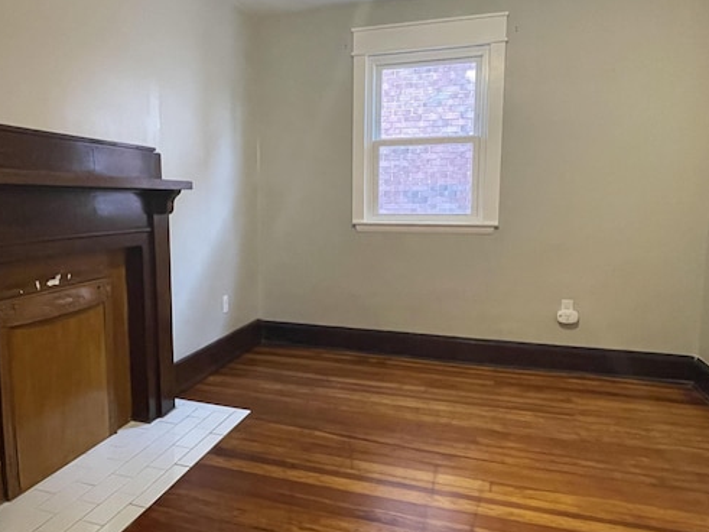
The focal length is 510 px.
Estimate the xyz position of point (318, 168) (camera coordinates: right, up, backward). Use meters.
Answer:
(-0.27, 0.72, -3.74)

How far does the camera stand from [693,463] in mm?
2308

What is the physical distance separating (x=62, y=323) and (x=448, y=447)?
70.9 inches

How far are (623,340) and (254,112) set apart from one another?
299 centimetres

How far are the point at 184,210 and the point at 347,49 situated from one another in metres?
1.64

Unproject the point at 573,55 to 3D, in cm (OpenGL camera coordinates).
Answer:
(135, 130, -322)

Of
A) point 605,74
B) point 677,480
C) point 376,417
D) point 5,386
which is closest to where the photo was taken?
point 5,386

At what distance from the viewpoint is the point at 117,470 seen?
209cm

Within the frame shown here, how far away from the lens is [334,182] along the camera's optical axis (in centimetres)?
372

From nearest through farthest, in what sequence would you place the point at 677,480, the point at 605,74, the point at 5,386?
the point at 5,386 < the point at 677,480 < the point at 605,74

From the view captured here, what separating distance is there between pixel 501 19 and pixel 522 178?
1011 mm

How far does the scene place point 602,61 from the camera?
10.4 ft

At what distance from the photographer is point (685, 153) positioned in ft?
10.3

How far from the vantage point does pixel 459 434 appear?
99.6 inches

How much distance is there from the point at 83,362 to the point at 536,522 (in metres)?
1.95

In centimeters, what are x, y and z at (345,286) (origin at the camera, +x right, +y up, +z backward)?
(-7, -16, -381)

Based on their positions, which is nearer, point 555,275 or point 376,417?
point 376,417

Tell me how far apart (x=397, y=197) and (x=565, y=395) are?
165cm

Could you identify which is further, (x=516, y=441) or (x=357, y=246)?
(x=357, y=246)

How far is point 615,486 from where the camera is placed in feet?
6.90

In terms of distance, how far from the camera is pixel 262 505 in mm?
1901

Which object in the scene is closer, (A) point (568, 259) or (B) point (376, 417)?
(B) point (376, 417)

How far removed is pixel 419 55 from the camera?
11.3ft
